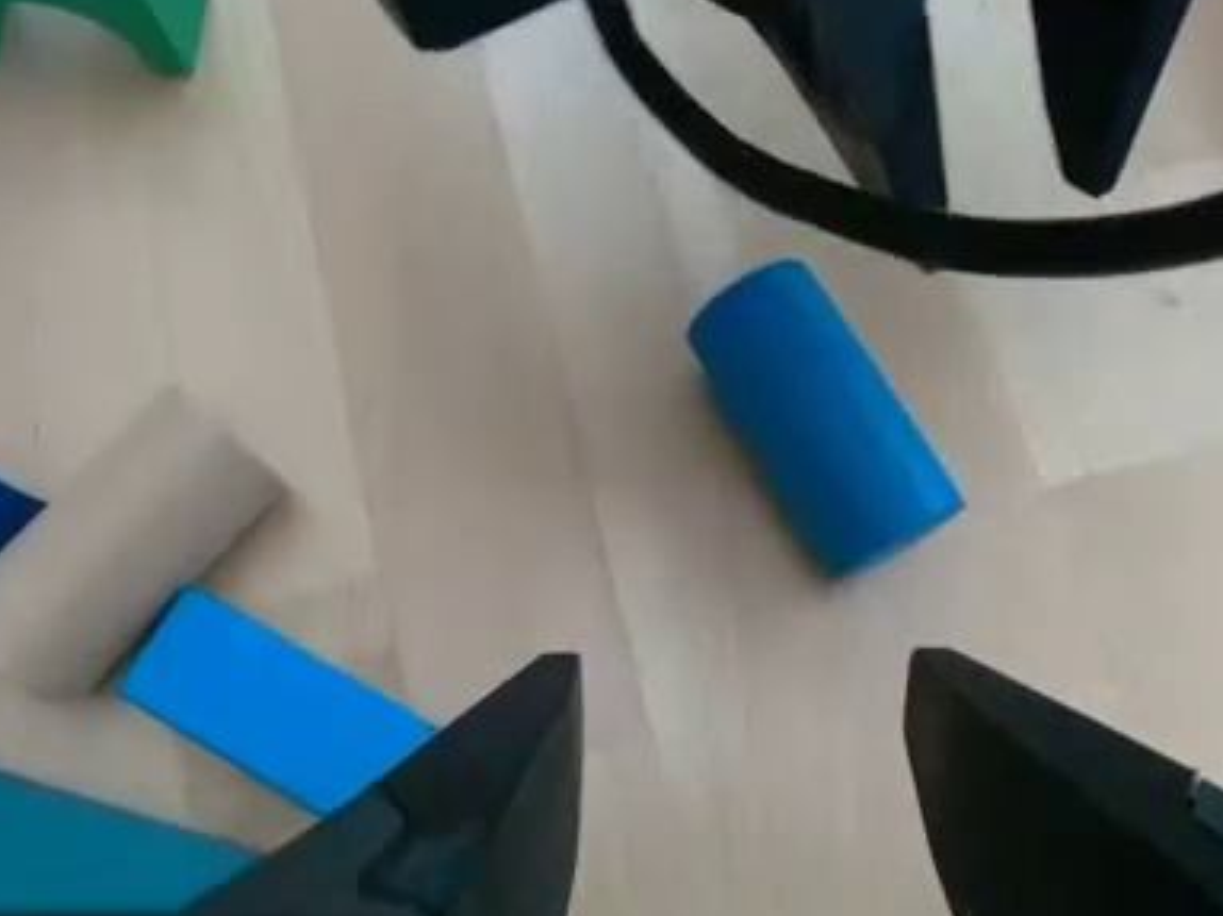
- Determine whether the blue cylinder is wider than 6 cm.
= no
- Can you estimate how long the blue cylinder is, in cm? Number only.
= 6.3
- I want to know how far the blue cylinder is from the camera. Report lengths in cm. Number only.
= 20.5
